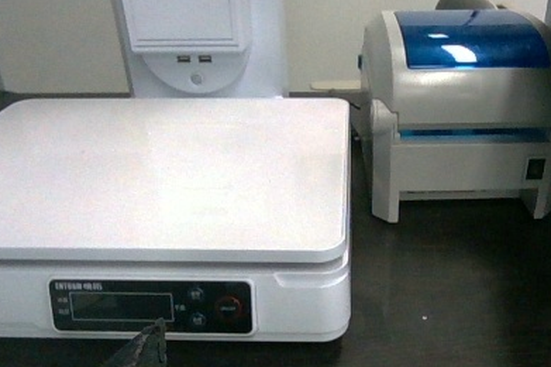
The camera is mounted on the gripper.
The fingertips would draw level with the black display strip at column 85, row 305 after a forward move of 209 mm.
With respect to the fingers, the black display strip at column 85, row 305 is located on the left.
